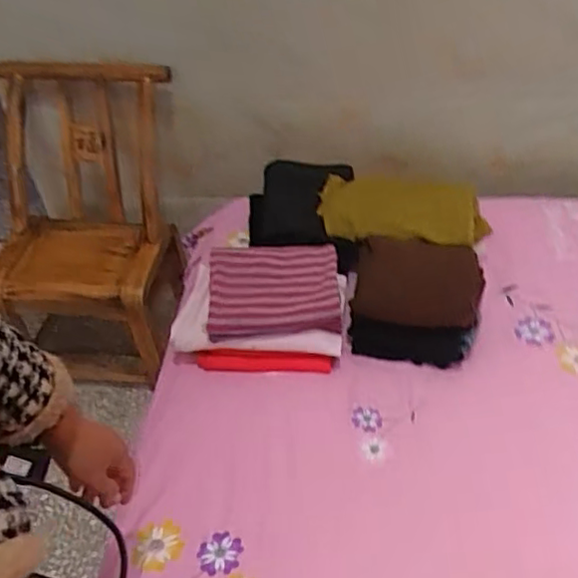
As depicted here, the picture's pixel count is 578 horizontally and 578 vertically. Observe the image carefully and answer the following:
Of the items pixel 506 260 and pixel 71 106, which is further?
pixel 71 106

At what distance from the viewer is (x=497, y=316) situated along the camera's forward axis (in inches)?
41.77

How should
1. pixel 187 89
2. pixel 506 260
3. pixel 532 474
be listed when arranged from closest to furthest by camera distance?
pixel 532 474, pixel 506 260, pixel 187 89

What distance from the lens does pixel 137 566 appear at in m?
0.811

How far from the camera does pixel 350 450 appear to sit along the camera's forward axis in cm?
91.5

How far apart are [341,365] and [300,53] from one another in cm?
68.0

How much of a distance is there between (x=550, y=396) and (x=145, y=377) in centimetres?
98.7

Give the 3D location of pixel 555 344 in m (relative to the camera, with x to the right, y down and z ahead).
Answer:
(0.436, 0.090, 1.024)

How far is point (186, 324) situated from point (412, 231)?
1.342 feet

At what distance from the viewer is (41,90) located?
1.468m

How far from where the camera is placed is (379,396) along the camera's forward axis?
3.201 ft

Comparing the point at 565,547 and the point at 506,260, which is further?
the point at 506,260

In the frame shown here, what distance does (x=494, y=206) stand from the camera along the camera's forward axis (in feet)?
3.934

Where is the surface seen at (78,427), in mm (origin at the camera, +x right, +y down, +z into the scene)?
(-206, 135, 637)

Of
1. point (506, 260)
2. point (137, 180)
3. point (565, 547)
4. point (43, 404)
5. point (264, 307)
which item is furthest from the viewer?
point (137, 180)

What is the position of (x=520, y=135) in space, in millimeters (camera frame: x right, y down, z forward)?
(568, -377, 1543)

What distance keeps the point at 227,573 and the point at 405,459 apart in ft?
0.941

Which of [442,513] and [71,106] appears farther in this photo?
[71,106]

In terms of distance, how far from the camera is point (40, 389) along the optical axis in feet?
1.825

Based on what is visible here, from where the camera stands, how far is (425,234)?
1084 mm

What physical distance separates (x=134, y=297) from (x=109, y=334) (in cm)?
36.0

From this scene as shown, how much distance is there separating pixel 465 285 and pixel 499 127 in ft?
2.294

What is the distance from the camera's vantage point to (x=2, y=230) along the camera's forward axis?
1.919 meters
